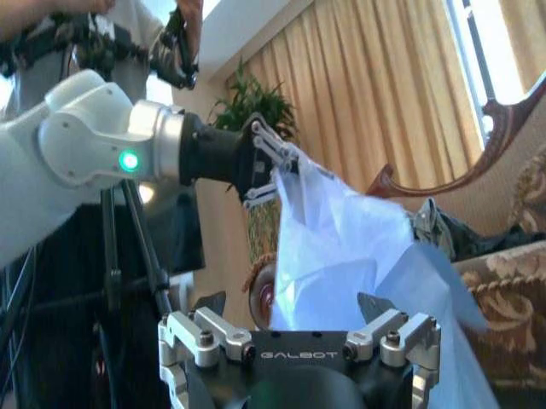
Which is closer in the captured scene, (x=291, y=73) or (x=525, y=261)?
(x=525, y=261)

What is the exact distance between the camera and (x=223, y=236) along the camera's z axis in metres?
2.795

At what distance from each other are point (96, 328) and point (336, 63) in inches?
95.42

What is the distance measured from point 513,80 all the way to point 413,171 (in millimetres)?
739

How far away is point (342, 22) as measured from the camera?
2.498m

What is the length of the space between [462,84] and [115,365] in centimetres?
236.3

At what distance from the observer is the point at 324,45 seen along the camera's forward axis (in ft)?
8.556

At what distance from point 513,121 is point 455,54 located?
74.8 cm

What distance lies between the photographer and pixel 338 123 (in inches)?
101.14

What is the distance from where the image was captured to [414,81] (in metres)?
2.161

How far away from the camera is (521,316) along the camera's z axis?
2.046 feet

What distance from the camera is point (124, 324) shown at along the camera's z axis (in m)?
0.778

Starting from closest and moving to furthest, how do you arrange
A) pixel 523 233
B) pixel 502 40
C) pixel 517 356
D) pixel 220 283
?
pixel 517 356 < pixel 523 233 < pixel 502 40 < pixel 220 283

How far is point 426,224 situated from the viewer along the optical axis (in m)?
1.221

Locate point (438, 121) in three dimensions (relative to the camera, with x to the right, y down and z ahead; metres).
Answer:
(1.219, -0.500, 2.080)

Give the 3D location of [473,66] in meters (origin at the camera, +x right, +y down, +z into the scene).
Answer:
(1.418, -0.778, 1.986)

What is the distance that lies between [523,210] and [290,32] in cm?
235.8

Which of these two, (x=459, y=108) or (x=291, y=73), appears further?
(x=291, y=73)

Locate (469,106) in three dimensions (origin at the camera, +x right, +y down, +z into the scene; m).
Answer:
(1.368, -0.547, 1.951)

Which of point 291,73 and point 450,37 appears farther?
point 291,73

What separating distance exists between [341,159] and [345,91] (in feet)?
1.511

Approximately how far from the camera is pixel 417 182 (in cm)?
220.2

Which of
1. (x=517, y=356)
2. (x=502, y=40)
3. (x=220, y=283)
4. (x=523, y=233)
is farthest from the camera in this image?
(x=220, y=283)
